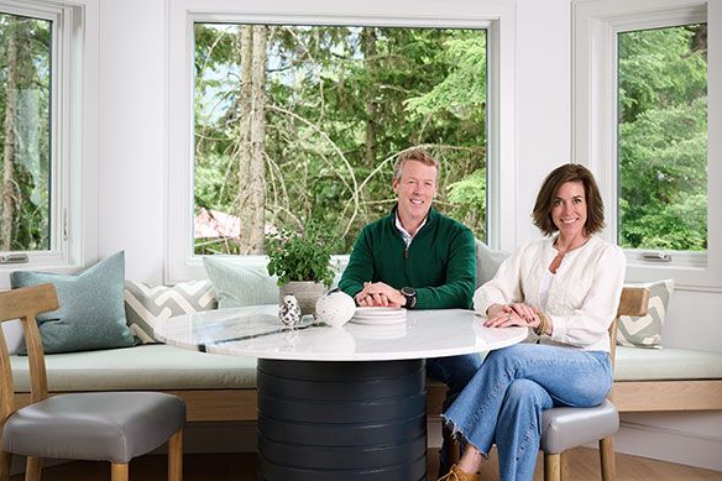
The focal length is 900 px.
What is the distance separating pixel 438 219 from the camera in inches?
143

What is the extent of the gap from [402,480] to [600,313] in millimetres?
901

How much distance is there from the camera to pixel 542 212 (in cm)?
331

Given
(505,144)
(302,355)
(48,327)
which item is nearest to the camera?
(302,355)

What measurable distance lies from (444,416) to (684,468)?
1.74 meters

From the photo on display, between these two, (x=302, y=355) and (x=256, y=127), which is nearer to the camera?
(x=302, y=355)

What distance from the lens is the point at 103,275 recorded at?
4.09 metres

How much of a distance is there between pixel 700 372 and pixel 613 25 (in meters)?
1.80

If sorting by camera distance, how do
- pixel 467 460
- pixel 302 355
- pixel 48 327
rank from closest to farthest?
pixel 302 355
pixel 467 460
pixel 48 327

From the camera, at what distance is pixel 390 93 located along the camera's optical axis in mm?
4746

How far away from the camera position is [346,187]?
474 cm

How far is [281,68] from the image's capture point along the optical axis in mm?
4687

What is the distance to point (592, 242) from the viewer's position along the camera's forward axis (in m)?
3.23

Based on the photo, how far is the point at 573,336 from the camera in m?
3.05

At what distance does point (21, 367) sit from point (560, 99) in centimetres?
286

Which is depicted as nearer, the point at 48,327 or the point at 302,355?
the point at 302,355

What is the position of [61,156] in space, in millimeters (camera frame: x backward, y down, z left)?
(-4330, -406, 1449)

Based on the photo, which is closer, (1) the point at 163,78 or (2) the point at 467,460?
(2) the point at 467,460

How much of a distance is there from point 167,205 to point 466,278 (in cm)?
167

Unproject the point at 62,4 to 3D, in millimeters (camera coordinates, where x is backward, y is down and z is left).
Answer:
(-4267, -1126, 1423)

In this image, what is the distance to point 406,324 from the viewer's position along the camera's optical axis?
302 cm

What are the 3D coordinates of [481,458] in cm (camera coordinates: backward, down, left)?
(-291, 71, -39)

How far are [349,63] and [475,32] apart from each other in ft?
2.24
